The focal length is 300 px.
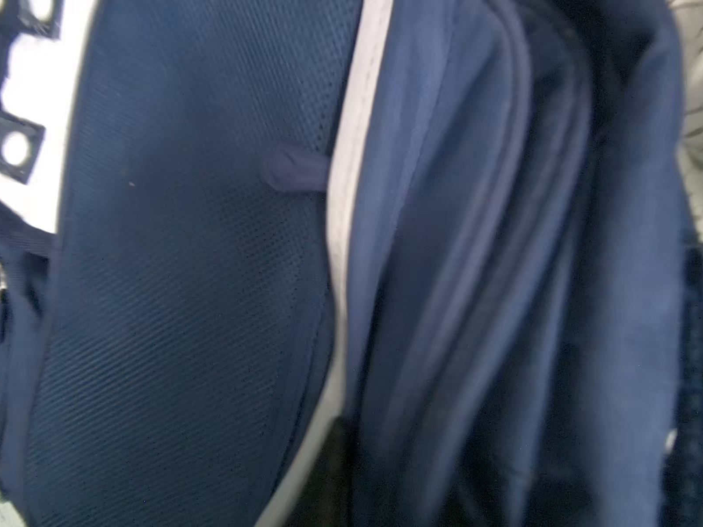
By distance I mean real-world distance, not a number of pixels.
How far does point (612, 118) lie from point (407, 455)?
81 millimetres

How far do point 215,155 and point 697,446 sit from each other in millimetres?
138

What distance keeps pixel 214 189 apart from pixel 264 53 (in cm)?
4.0

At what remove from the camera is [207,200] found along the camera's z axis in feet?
0.32

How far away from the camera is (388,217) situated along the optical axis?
0.07 m

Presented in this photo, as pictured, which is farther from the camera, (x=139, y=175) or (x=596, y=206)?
(x=139, y=175)

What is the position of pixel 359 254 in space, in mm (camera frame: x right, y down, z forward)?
(2, -2, 75)

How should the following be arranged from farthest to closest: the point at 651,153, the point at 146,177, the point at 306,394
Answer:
the point at 146,177, the point at 306,394, the point at 651,153

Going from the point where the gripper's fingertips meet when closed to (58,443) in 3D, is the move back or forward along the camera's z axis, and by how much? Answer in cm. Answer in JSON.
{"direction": "forward", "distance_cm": 2.8}

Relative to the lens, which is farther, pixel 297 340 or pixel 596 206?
pixel 297 340

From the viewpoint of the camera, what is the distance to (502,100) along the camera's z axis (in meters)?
0.06

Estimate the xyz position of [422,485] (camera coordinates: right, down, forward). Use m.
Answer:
(0.016, 0.045, 0.063)

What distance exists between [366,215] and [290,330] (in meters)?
0.04

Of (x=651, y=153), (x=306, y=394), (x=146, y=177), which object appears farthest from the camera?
(x=146, y=177)

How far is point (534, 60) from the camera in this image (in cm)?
6.1

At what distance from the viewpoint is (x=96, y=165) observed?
12.1cm

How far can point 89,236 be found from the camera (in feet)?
0.40

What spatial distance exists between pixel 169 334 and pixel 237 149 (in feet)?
0.20

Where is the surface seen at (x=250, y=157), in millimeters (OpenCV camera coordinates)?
(-29, -29, 88)

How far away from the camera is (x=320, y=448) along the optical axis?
0.238ft

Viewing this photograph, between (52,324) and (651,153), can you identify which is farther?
(52,324)

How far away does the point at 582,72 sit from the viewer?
0.06 meters

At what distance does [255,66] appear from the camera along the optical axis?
0.08 m

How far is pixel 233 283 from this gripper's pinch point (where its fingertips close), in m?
0.06

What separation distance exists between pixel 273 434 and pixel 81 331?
0.09 meters

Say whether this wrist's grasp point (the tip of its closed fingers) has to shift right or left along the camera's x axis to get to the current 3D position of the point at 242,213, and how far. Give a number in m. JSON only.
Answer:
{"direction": "left", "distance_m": 0.039}

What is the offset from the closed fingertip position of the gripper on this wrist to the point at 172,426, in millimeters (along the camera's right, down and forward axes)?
(-66, -1, 9)
